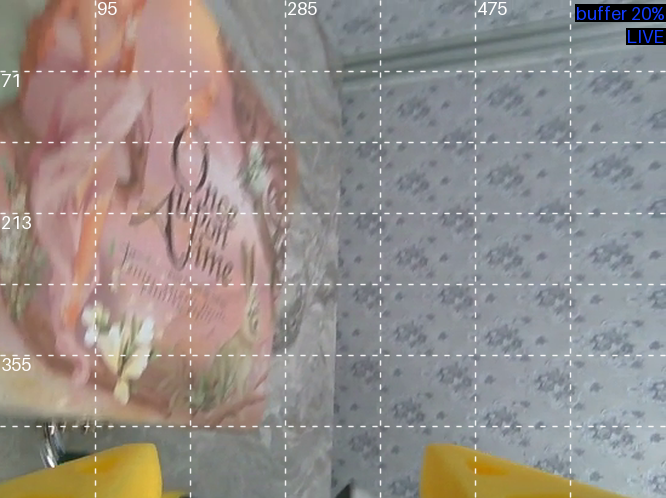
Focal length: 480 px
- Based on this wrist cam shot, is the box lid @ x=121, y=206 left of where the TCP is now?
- Yep.
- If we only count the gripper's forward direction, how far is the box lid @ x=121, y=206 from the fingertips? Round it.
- About 0.09m.
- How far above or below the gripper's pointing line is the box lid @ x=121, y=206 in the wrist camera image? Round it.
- 0.03m up.
